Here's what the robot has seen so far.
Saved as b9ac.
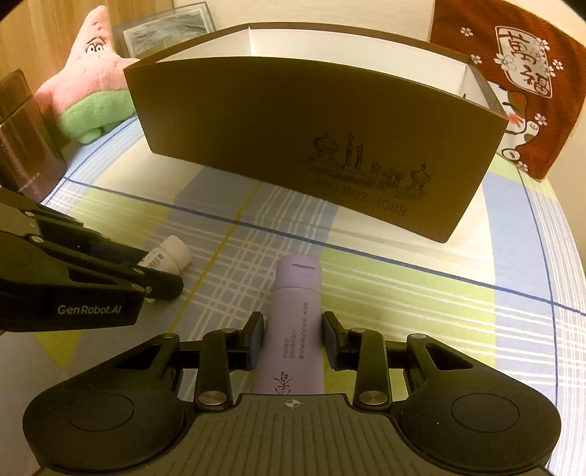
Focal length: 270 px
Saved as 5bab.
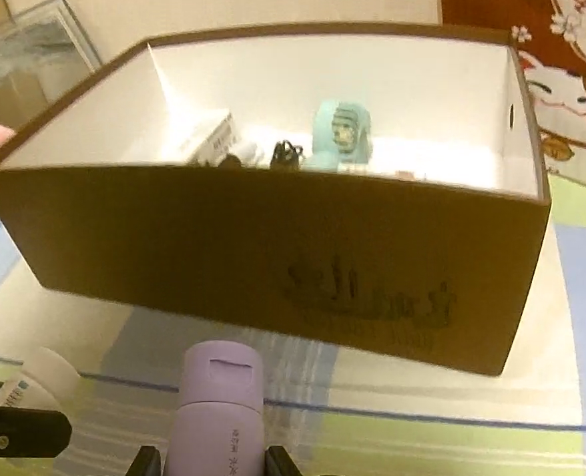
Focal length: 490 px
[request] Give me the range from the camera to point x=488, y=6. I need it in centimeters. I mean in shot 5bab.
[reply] 35.9
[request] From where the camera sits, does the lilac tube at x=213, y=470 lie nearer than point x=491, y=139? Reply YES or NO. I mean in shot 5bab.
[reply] YES.
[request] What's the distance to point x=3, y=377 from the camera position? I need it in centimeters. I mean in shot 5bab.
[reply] 29.8
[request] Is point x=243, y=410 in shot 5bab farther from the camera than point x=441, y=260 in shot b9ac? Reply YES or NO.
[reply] NO.
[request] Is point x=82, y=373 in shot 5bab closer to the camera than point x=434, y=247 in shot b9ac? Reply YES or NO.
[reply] NO.
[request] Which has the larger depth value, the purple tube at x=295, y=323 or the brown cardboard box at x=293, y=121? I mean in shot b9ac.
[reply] brown cardboard box
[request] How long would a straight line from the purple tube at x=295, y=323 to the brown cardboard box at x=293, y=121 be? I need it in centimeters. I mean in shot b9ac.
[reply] 13.8
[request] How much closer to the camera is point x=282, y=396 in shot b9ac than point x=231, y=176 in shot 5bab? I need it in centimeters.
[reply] 16.7
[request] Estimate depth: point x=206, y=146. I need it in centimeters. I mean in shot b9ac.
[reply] 24.4
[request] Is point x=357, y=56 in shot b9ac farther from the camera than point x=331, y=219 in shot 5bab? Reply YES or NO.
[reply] YES.
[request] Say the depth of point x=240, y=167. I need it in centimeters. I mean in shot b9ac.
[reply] 24.6
